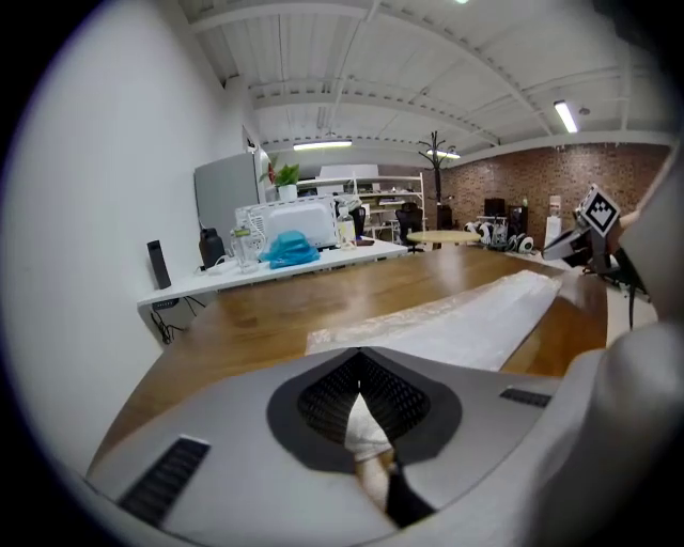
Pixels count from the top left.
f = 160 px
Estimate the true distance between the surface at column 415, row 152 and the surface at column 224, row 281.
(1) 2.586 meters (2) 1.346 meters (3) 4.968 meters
(3)
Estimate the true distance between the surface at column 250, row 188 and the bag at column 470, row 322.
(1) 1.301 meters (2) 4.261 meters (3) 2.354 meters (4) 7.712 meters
(1)
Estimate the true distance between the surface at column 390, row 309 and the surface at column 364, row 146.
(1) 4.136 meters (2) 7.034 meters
(1)
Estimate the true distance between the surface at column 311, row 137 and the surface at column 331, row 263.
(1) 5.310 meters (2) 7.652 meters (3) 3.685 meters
(3)
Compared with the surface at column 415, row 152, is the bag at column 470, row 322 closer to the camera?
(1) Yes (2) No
(1)
